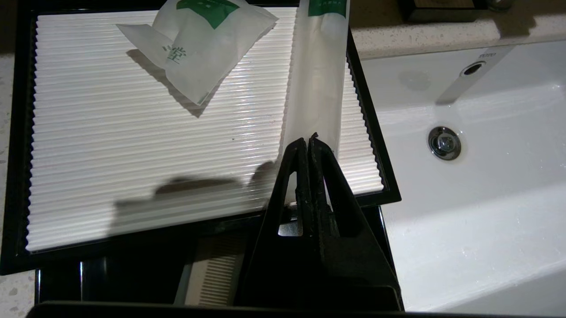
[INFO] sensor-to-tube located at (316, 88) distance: 6.7 inches.
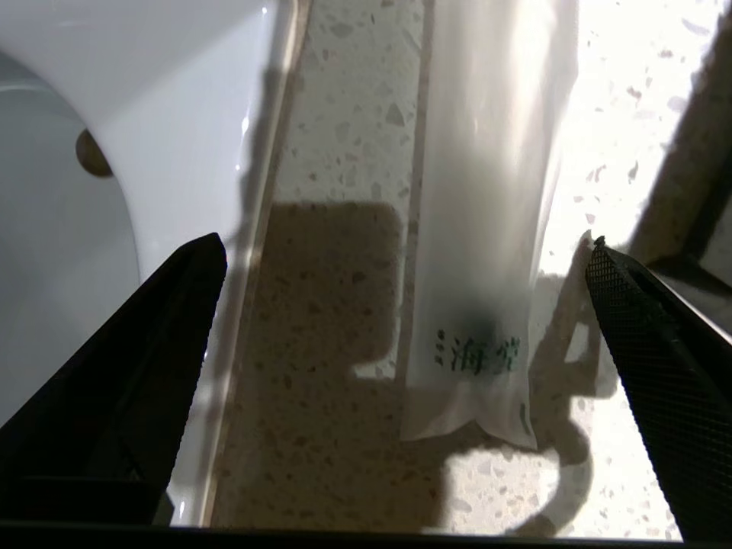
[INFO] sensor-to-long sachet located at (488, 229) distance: 4.8 inches.
